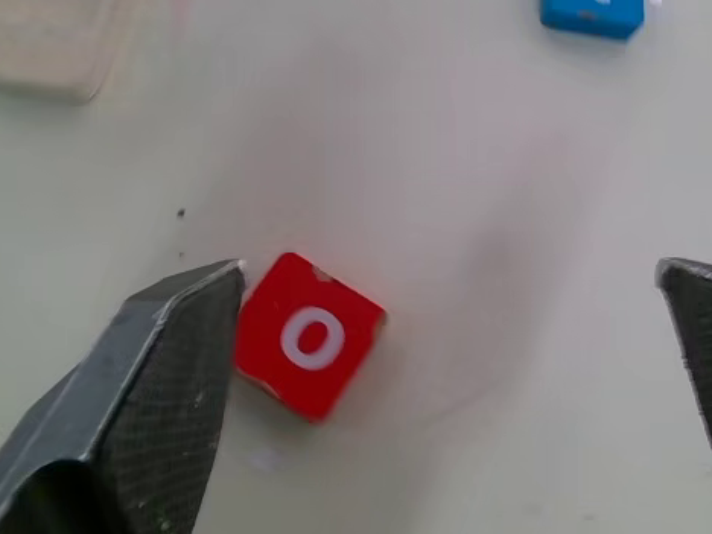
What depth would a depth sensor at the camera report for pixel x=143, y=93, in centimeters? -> 16.8
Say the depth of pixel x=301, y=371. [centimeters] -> 14.3
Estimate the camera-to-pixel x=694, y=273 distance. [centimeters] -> 8.9
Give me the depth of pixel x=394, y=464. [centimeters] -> 14.6
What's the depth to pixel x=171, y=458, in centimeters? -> 7.3
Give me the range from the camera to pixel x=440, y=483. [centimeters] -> 14.5
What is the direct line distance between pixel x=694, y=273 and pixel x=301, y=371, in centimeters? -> 8.8
